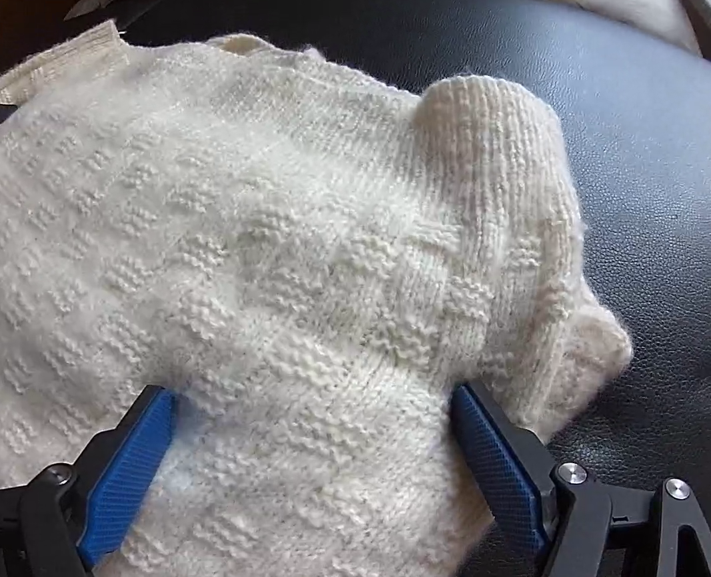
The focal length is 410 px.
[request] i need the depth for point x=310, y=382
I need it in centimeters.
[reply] approximately 11.5 cm
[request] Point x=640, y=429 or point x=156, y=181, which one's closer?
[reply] point x=640, y=429
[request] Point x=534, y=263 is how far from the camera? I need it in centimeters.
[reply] approximately 12.9 cm
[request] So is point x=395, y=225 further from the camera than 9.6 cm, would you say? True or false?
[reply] true
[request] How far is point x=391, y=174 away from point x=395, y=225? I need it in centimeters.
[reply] approximately 2.8 cm
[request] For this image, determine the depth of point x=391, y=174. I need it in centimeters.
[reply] approximately 15.9 cm
